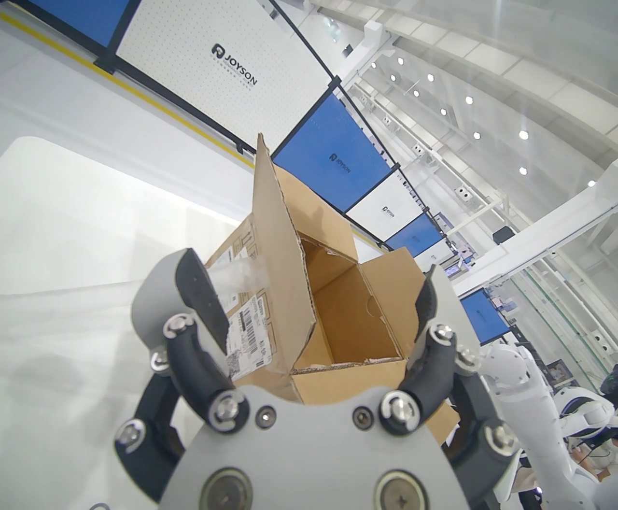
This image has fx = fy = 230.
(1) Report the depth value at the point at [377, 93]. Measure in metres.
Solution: 6.521 m
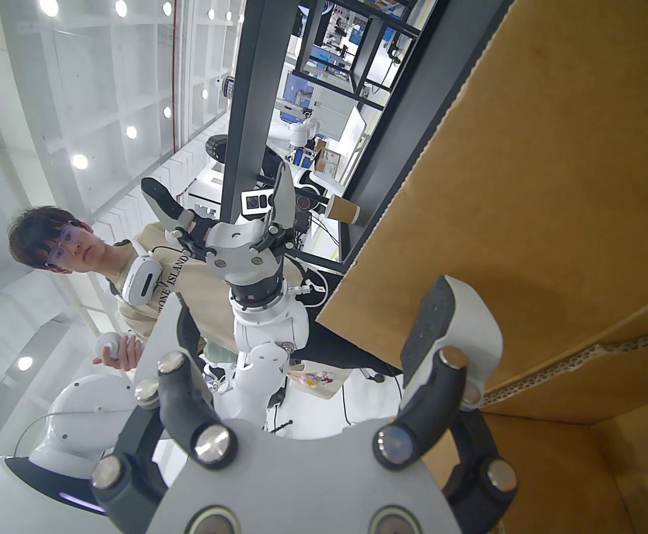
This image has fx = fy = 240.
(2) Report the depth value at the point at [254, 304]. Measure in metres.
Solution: 0.288 m
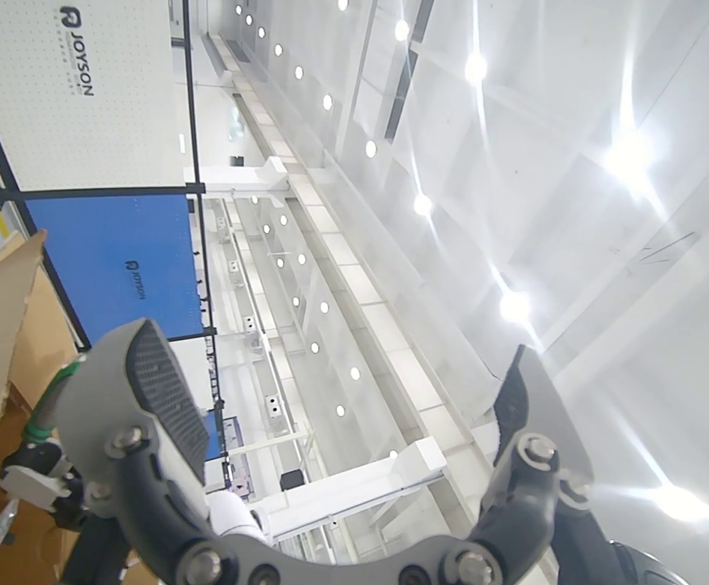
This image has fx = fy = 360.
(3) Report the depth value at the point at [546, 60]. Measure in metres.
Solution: 3.899 m
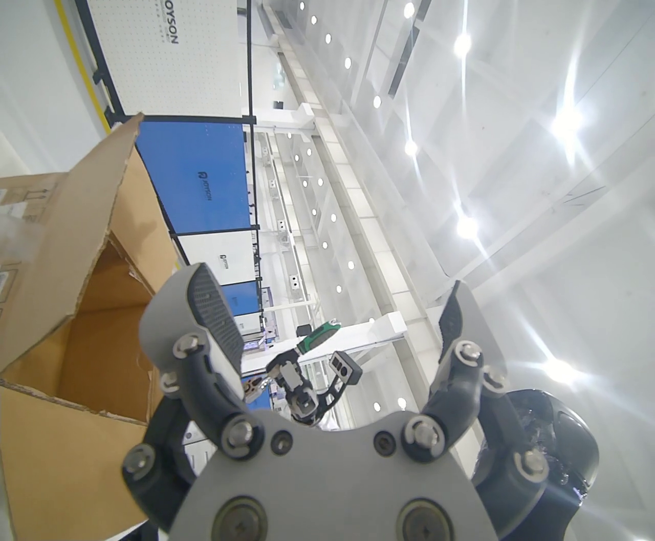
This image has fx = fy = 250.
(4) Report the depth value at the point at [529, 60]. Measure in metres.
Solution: 2.905 m
